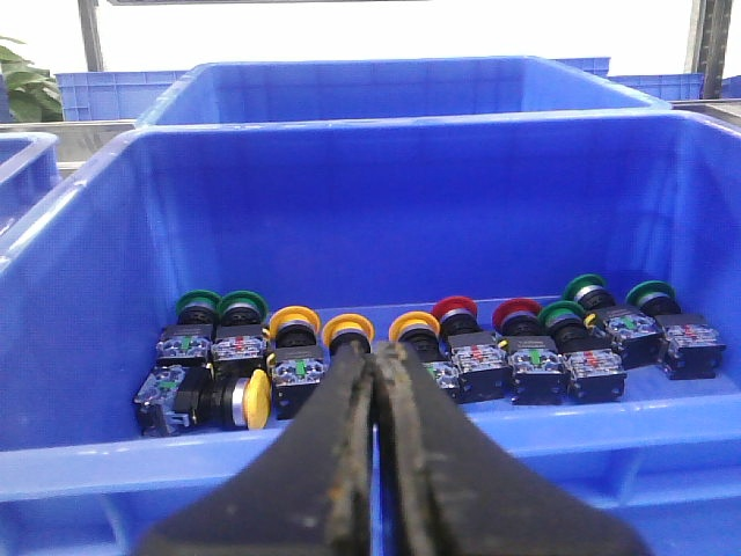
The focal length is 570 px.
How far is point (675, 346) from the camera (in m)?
0.39
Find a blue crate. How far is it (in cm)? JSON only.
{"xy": [217, 93], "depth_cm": 70.7}
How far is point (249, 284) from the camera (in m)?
0.46
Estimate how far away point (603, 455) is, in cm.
18.0
